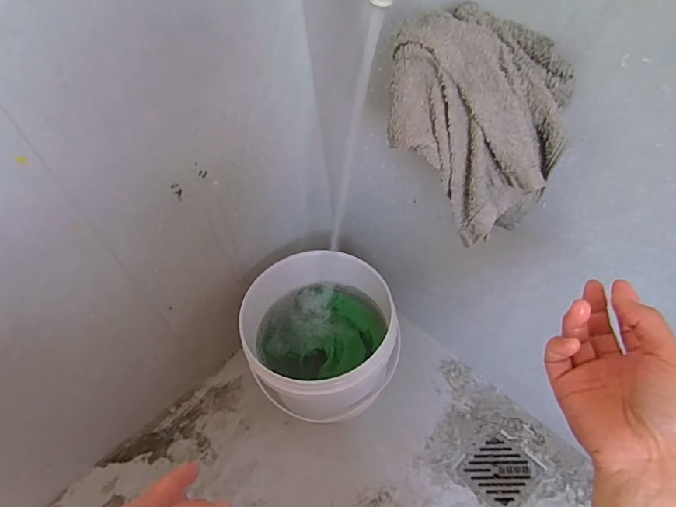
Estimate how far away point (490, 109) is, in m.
0.348
